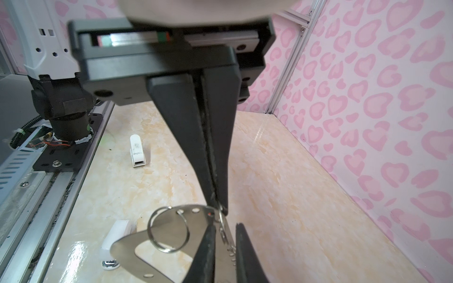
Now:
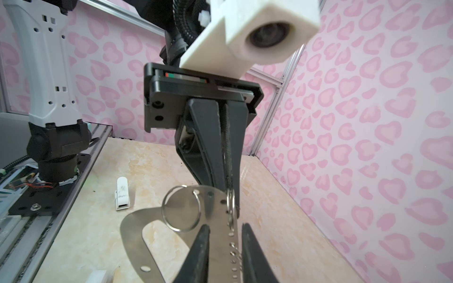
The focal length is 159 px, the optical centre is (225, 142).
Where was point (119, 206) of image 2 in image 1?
[135, 163]
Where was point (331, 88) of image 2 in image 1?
[376, 19]
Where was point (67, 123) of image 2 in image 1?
[63, 77]
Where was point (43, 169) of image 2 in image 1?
[56, 127]
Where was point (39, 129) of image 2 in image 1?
[36, 82]
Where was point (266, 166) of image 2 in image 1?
[284, 124]
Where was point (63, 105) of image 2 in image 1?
[54, 54]
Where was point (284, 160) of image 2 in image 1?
[305, 116]
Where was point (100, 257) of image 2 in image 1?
[123, 208]
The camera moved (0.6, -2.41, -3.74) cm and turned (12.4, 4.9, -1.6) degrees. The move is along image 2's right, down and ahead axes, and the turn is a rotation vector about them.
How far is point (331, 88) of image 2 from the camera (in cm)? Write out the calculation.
Match in image 1: (376, 19)
Lens distortion: small, but non-square pixels can throw off triangulation
Depth by eye: about 62.9 cm
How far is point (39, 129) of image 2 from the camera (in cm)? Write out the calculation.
Match in image 1: (36, 82)
Lens distortion: small
Corrected for the turn = (36, 82) rotated by (-12.4, -4.9, 1.6) degrees = (15, 109)
Disparity in x = 15 - 39 = -24 px
Pixels from centre = 15 - 225 = -210 px
Depth = (focal length * move right - pixels from centre * move ahead) / disparity = (159 * 0.6 - (-210) * (-3.74)) / (-24) = (95.4 - 785.4) / (-24) = -690 / (-24) = 28.8 cm
